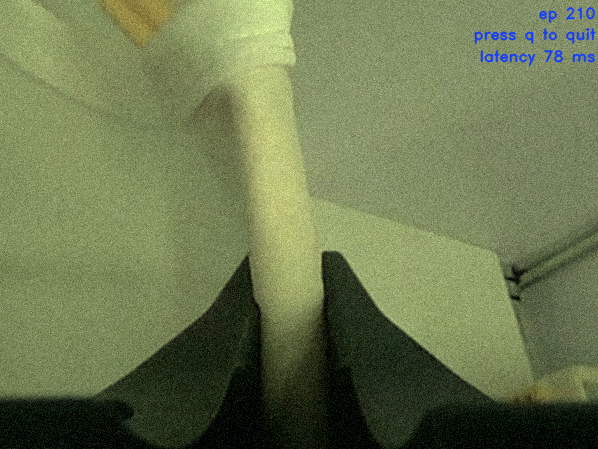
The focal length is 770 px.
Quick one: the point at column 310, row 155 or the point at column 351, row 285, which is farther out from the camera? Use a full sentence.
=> Given the point at column 351, row 285 and the point at column 310, row 155, the farther one from the lens is the point at column 310, row 155.
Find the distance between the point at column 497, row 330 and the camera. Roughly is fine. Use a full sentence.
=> The distance between the lens and the point at column 497, row 330 is 1001 mm.
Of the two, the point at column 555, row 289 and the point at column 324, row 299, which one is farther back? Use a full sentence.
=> When the point at column 555, row 289 and the point at column 324, row 299 are compared by camera distance, the farther is the point at column 555, row 289.
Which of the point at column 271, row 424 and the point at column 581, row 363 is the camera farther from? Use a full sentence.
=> Looking at the point at column 271, row 424 and the point at column 581, row 363, the one further back is the point at column 581, row 363.
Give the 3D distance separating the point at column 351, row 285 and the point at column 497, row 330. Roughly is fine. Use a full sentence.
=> In the real scene, the point at column 351, row 285 and the point at column 497, row 330 are separated by 920 mm, point to point.
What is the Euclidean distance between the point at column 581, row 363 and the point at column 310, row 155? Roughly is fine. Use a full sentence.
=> The point at column 581, row 363 and the point at column 310, row 155 are 495 mm apart.
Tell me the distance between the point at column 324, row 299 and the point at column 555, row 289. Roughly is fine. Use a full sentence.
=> Going straight from the point at column 324, row 299 to the point at column 555, row 289 covers 1042 mm.
